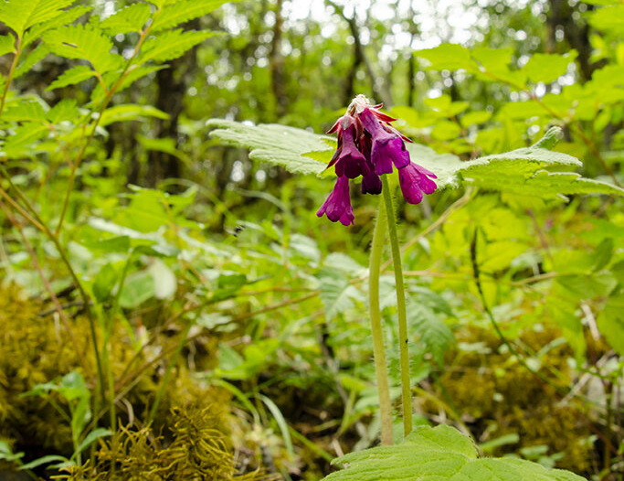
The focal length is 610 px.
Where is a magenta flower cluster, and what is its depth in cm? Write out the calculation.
Location: (371, 160)
Endpoints: (352, 223), (367, 100)
Apparent size = sqrt((367 - 352)**2 + (223 - 100)**2) = 124 px
Actual size ~ 4.4 cm
Distance = focal length * actual size / apparent size = 610 * 4.4 / 124 = 21.6 cm
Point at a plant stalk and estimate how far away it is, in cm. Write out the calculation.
Location: (399, 309)
Endpoints: (385, 176), (408, 433)
Apparent size = sqrt((408 - 385)**2 + (433 - 176)**2) = 258 px
Actual size ~ 9.6 cm
Distance = focal length * actual size / apparent size = 610 * 9.6 / 258 = 22.7 cm
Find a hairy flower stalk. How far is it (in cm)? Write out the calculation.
Location: (415, 180)
Endpoints: (363, 95), (390, 443)
Apparent size = sqrt((390 - 363)**2 + (443 - 95)**2) = 349 px
Actual size ~ 12.5 cm
Distance = focal length * actual size / apparent size = 610 * 12.5 / 349 = 21.8 cm
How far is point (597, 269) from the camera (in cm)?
32.3
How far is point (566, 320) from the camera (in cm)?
32.9
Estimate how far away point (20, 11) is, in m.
0.228
